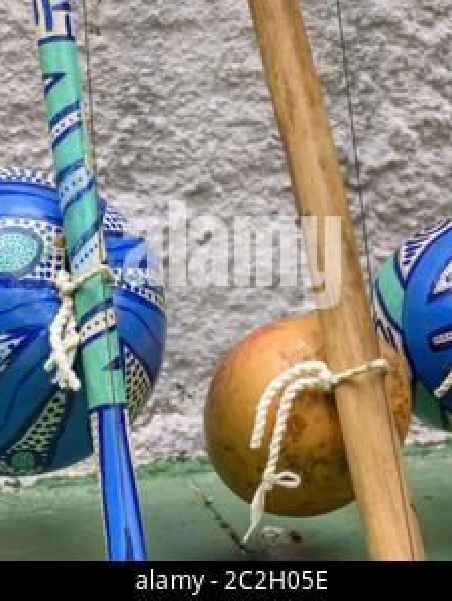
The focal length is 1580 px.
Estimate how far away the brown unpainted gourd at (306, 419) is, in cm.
213.1
